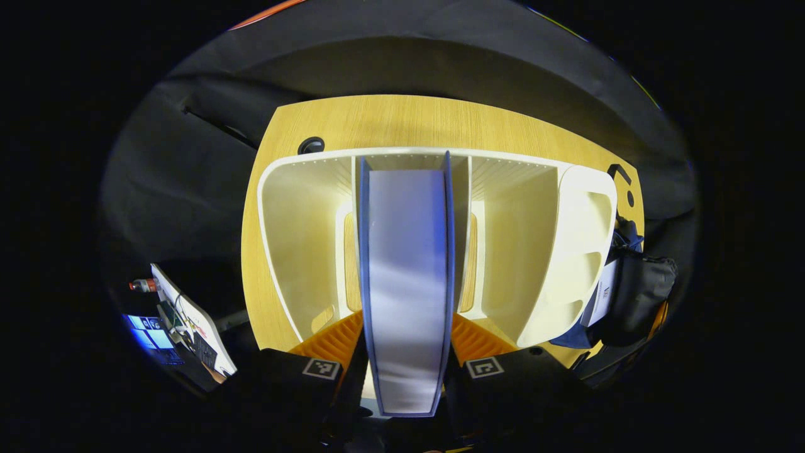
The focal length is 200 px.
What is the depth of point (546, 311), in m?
0.147
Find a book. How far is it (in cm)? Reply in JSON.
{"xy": [408, 277], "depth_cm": 10.0}
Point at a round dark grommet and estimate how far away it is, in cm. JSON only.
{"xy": [310, 145], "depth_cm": 30.3}
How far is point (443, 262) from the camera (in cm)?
9.9
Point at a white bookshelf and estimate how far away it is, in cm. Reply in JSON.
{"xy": [295, 240], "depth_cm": 17.8}
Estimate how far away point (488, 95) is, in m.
0.268
